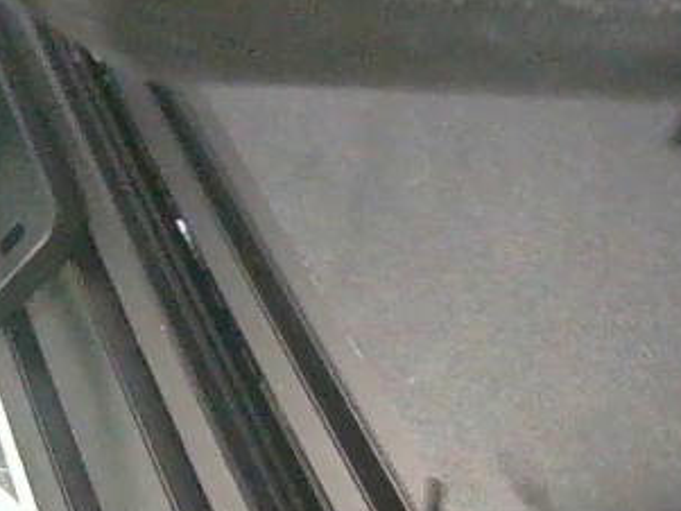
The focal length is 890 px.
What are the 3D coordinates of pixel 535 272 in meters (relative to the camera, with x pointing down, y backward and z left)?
(0.003, -0.174, -0.039)

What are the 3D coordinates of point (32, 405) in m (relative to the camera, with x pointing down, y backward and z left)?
(0.041, -0.242, 0.083)

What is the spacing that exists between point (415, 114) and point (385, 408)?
66mm

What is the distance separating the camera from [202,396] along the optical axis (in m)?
0.213

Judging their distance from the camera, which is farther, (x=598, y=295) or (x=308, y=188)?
(x=308, y=188)

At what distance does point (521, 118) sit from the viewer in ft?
0.608

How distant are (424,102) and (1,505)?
0.500 ft

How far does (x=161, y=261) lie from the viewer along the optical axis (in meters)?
0.234

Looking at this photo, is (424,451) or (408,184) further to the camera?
(408,184)

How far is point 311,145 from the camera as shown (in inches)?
8.49

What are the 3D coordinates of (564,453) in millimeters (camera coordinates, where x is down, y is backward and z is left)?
(37, -160, -42)

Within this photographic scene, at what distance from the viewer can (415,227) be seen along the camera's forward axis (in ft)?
0.632

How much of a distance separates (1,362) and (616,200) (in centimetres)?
17.6

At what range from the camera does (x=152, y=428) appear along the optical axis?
0.218 metres

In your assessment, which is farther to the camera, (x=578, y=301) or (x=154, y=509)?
(x=154, y=509)

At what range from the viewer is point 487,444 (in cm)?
16.9

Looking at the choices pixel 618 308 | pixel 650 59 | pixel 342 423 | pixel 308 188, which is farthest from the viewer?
pixel 308 188

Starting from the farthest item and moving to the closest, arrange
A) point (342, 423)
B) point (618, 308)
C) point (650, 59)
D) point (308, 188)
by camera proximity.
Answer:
point (308, 188) → point (342, 423) → point (618, 308) → point (650, 59)

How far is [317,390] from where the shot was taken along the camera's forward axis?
7.66 inches

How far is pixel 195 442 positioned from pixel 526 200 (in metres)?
0.095

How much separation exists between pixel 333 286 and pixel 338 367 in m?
0.019

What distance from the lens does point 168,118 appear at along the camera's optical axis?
24.7 centimetres

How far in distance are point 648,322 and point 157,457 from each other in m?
0.121
